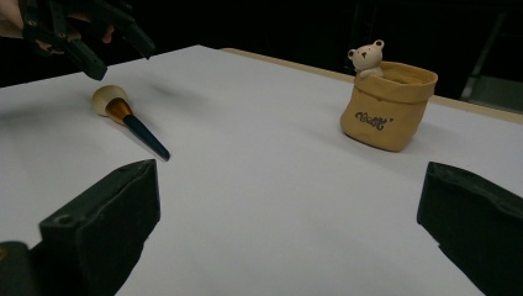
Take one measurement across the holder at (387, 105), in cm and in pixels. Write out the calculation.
Real span ≈ 10.1 cm
Edge pixels: (360, 140), (395, 61)
Span in the image = √((395 - 360)² + (140 - 61)²) = 86 px
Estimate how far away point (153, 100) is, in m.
0.41
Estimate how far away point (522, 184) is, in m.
0.24
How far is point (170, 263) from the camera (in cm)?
18.3
